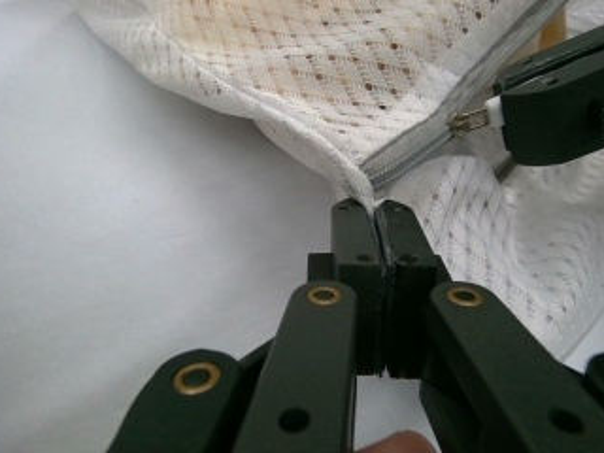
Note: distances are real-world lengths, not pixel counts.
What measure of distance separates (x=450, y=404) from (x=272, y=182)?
4.31 inches

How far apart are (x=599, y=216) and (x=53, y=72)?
24.3cm

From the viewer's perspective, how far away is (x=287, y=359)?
2.31 inches

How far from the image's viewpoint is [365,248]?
8.5 cm

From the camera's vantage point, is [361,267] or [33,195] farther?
[33,195]

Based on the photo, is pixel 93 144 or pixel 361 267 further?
pixel 93 144

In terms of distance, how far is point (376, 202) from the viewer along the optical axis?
11.2 centimetres

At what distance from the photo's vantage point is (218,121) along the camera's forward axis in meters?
0.180

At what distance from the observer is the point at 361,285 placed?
3.13 inches

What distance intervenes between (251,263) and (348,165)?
48mm

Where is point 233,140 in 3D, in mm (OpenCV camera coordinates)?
(-28, -36, 173)

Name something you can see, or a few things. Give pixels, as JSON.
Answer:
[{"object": "zipper", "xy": [433, 146]}]

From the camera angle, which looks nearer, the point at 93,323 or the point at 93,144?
the point at 93,323

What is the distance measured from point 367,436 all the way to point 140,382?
0.203 ft

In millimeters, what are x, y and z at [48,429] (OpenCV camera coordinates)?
(-62, 50, 104)

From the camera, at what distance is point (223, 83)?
14.1 centimetres

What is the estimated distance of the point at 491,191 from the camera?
5.41 inches

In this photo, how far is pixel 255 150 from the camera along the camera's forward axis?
170mm
